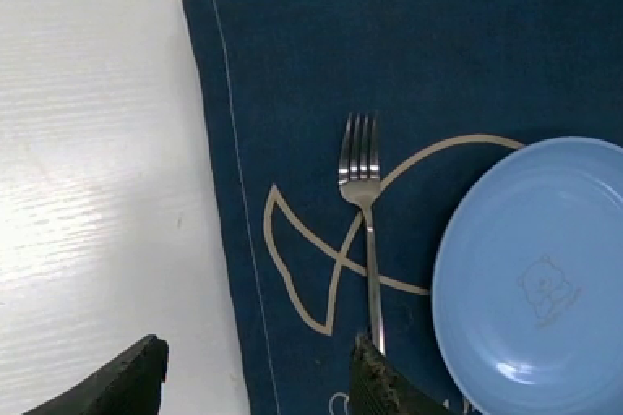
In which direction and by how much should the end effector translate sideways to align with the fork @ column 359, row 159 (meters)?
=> right: 0.055 meters
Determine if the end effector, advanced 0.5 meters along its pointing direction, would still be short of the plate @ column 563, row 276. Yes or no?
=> no
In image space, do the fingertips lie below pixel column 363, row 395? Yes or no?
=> no
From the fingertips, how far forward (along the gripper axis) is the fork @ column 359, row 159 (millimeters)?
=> 226 millimeters
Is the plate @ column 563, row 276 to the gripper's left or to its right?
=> right
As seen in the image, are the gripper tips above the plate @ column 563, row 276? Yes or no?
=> no
